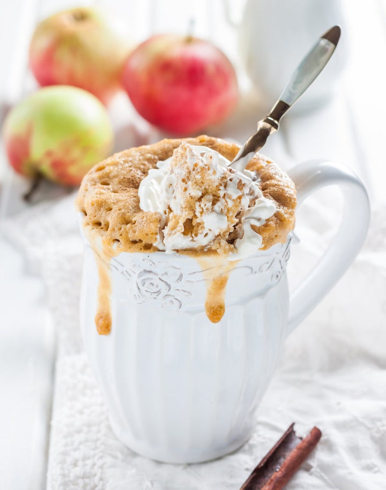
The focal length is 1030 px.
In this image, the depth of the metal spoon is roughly 40.5 cm.
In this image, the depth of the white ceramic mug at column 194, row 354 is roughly 39.8 cm.
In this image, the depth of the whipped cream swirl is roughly 37.0 cm.
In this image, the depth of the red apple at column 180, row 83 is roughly 62.0 cm.
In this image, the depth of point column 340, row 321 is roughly 49.5 cm.
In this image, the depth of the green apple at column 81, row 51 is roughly 65.2 cm.
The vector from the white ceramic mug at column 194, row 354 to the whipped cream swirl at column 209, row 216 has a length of 6.0 cm.
